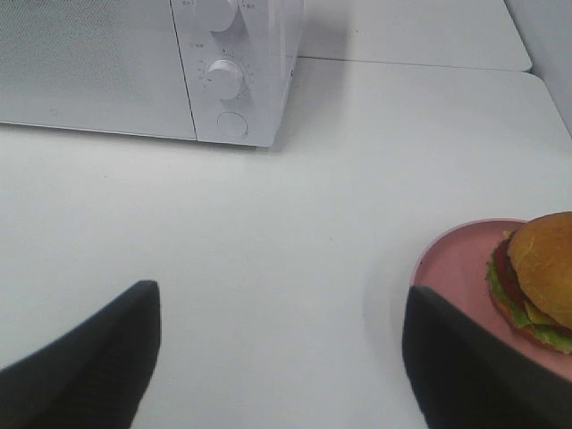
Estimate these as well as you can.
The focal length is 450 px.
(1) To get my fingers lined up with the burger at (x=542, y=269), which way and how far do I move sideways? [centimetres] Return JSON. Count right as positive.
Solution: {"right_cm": 17.7}
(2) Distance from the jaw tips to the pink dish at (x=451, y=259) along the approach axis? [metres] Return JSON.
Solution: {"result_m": 0.250}
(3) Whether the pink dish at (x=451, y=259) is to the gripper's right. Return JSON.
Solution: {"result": true}
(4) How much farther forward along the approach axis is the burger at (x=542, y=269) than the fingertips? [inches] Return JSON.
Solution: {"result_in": 6.4}
